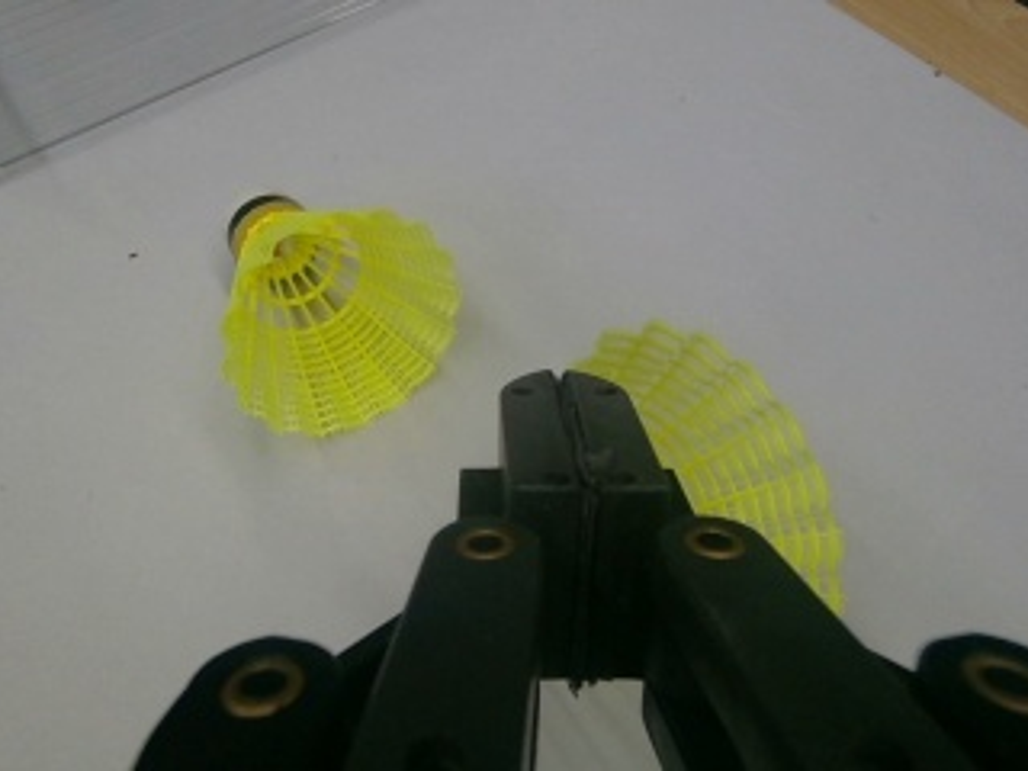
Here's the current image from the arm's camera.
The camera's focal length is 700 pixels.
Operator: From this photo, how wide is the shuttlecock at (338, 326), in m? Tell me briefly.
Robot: Measured across, the shuttlecock at (338, 326) comes to 0.061 metres.
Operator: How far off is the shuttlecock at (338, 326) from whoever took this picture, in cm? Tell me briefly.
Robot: Seen from the camera, the shuttlecock at (338, 326) lies at a depth of 21.4 centimetres.
